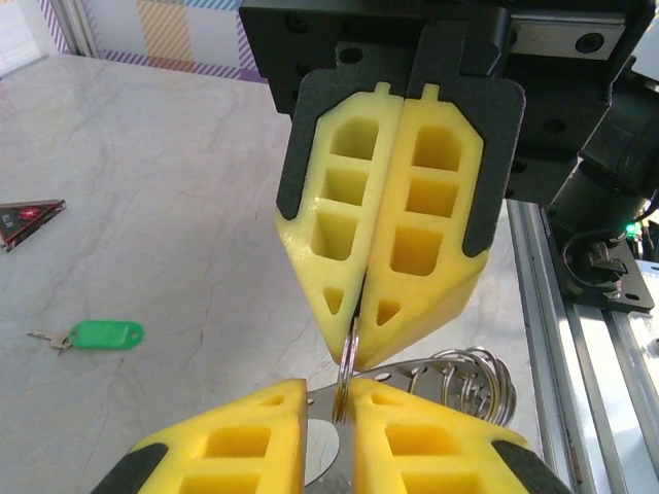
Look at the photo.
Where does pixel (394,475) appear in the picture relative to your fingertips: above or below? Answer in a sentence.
In the picture, pixel (394,475) is below the fingertips.
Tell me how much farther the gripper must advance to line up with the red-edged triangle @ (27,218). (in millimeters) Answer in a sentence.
In the pointing direction, the distance still to close between the jaws and the red-edged triangle @ (27,218) is 268 mm.
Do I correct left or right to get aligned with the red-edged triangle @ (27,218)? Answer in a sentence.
To bring the tool in line with the red-edged triangle @ (27,218), nudge it left.
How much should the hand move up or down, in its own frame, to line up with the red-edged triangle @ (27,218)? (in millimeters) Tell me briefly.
It's 62 mm down.
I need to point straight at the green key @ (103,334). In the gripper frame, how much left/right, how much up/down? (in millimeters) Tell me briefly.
The gripper should go 155 mm left and 106 mm down.
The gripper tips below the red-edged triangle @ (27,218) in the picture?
Yes.
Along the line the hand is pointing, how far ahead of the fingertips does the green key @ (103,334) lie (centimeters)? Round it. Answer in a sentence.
Along the gripper's pointing direction, the green key @ (103,334) lies ahead of the fingertips by 16 cm.
